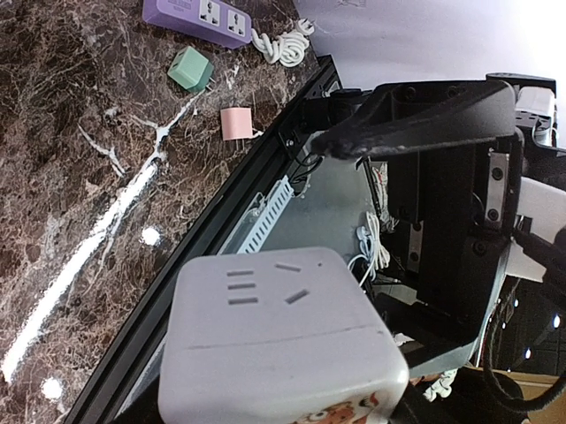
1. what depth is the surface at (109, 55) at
25.1 centimeters
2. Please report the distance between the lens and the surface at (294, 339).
6.4 centimeters
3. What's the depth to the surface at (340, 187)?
71.2 centimeters
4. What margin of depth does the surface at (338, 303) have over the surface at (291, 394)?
2.3 centimeters
